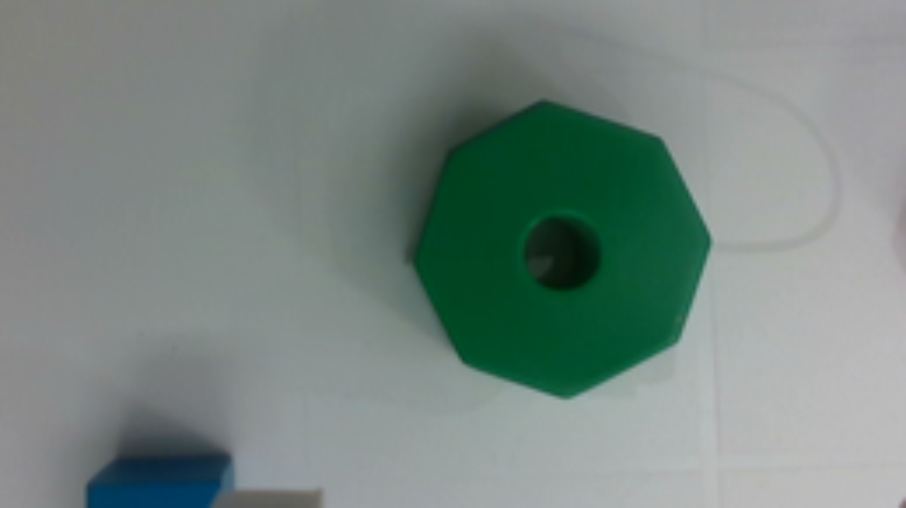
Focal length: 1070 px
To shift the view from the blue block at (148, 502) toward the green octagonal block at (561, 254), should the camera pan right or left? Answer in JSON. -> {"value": "right"}
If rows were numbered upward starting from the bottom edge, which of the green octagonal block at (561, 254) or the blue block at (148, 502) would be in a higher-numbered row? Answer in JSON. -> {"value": "the green octagonal block"}
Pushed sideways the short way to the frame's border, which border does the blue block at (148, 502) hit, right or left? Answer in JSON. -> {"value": "left"}
